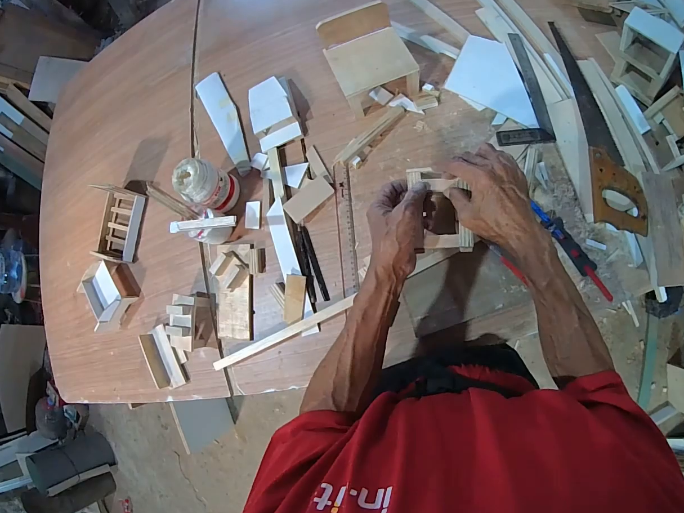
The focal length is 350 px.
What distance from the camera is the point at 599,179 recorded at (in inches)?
17.71

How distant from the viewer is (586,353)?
0.296 metres

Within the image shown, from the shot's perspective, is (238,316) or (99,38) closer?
(238,316)

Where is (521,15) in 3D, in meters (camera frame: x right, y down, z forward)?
(0.375, -0.533, 0.544)

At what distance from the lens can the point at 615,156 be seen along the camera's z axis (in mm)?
454

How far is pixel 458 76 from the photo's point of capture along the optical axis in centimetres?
56.0

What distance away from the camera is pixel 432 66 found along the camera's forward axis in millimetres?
600

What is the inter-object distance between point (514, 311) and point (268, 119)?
565 mm

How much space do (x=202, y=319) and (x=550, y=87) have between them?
824 millimetres

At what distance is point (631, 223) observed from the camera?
17.12 inches

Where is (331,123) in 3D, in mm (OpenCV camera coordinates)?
(-23, -255, 633)

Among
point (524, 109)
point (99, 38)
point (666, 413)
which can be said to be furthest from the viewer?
point (99, 38)

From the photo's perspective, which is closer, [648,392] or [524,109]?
[524,109]

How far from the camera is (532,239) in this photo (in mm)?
330

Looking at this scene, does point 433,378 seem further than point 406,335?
No

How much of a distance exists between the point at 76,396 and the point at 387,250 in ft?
3.481

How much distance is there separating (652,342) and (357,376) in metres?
1.494

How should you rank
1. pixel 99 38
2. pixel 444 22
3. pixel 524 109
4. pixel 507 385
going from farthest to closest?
pixel 99 38 > pixel 444 22 > pixel 524 109 > pixel 507 385

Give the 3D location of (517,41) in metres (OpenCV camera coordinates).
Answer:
(0.343, -0.438, 0.534)

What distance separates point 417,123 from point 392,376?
438 millimetres

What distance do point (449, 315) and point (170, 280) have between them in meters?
0.570

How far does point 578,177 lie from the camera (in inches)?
19.58

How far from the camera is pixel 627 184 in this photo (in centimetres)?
43.6
